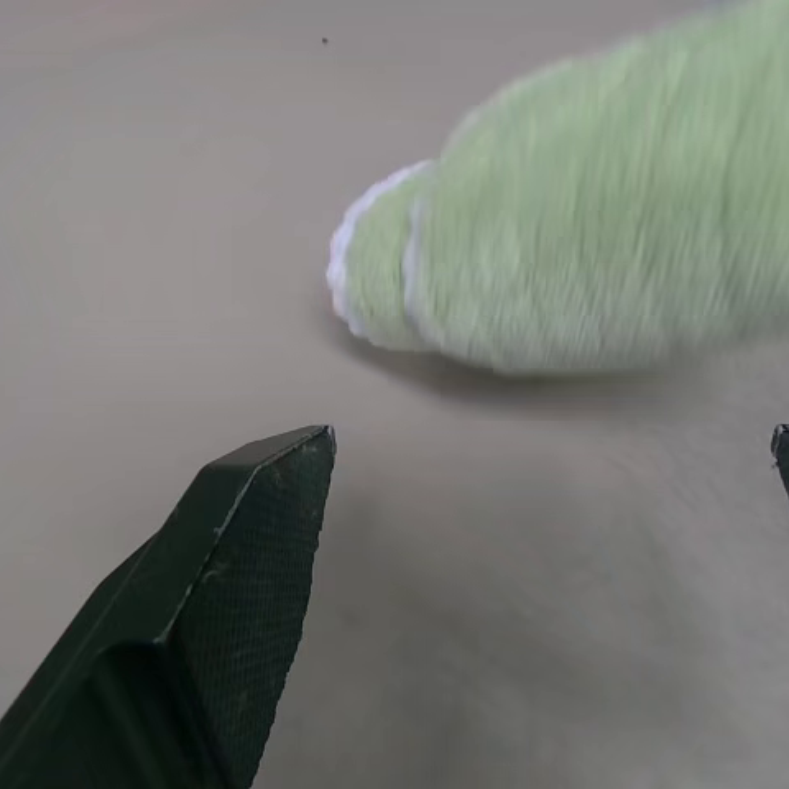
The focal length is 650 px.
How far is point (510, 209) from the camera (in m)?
0.133
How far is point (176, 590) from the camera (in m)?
0.060
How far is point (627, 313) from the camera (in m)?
0.127
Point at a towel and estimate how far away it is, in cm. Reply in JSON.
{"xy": [658, 198], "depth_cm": 11.7}
